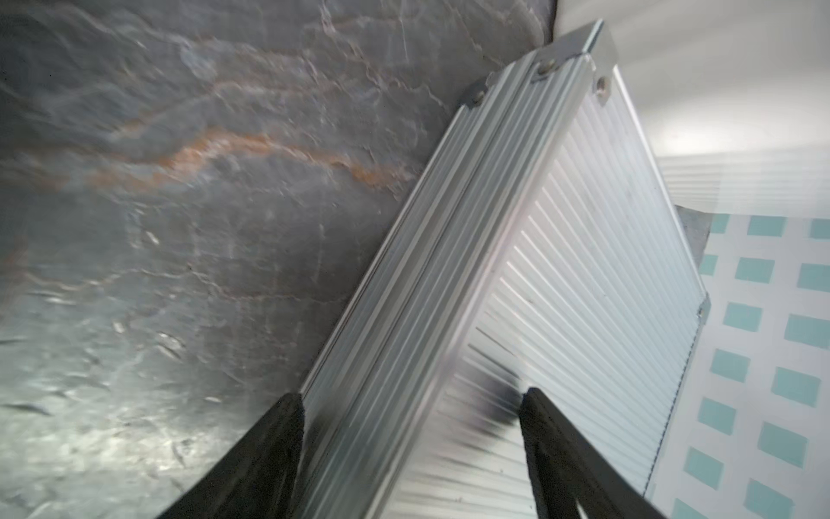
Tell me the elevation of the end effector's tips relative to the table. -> about 0.044m
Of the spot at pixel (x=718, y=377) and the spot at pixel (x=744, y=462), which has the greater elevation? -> the spot at pixel (x=744, y=462)
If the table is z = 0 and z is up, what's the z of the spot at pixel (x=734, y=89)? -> about 0.086m
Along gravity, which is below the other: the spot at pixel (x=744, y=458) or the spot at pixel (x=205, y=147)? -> the spot at pixel (x=205, y=147)
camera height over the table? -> about 0.119m
